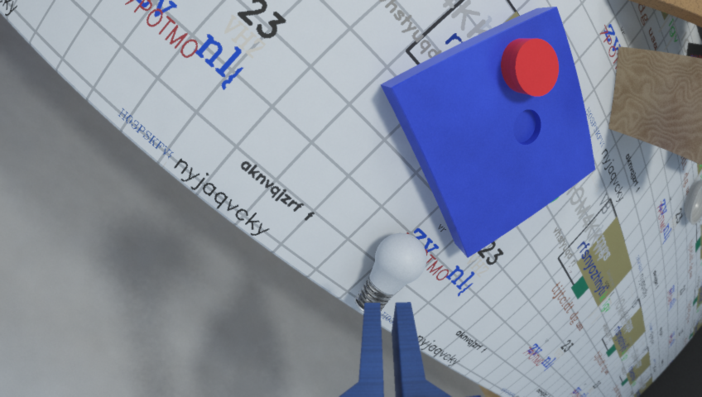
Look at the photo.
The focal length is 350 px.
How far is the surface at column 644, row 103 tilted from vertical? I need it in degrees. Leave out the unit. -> 0
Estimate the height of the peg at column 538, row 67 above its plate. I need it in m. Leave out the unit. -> 0.012
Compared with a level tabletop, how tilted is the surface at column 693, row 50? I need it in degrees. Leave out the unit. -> 90
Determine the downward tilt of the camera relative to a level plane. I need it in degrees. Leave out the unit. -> 65
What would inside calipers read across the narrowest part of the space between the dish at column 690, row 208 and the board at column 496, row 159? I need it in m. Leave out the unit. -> 0.204
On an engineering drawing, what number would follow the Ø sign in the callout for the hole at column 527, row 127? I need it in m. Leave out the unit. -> 0.019
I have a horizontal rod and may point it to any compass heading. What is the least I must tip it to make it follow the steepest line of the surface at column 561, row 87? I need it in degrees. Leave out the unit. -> 0
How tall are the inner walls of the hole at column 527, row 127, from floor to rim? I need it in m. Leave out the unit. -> 0.005
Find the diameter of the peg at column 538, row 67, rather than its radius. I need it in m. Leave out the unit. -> 0.028
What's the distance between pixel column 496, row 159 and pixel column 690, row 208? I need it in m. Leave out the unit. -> 0.288
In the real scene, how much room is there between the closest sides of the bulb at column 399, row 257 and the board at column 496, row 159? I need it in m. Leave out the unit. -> 0.019
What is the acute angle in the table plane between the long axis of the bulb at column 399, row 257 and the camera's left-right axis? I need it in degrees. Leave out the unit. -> 59
